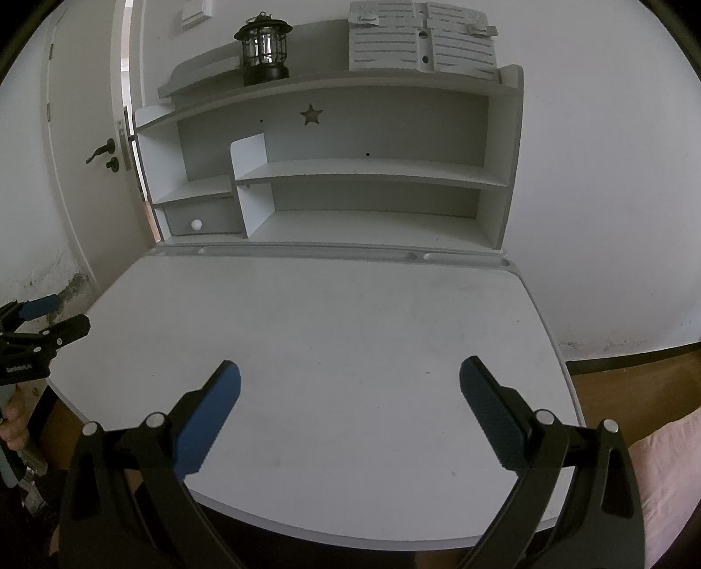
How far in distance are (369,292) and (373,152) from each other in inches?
12.44

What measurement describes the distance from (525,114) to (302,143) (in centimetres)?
49.8

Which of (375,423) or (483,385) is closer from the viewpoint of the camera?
(483,385)

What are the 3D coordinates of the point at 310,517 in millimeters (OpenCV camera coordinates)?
(-29, 172, 143)

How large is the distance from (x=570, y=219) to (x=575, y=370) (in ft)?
2.429

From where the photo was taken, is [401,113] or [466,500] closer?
[466,500]

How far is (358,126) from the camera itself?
1.565ft

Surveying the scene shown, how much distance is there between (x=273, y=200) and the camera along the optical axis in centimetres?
59.1

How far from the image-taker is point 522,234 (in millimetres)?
570

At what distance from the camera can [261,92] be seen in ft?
1.237

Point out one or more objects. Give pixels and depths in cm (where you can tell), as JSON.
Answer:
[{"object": "lantern", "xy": [263, 49]}, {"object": "top shelf", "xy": [332, 81], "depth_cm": 36.0}]

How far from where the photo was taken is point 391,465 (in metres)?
0.178

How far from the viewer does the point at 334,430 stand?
0.207m

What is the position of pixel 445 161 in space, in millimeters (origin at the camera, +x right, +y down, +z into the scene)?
(192, -250, 488)

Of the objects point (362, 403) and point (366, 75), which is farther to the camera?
point (366, 75)

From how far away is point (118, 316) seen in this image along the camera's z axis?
32.8cm

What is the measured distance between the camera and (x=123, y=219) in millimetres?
652

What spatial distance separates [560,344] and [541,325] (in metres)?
0.735
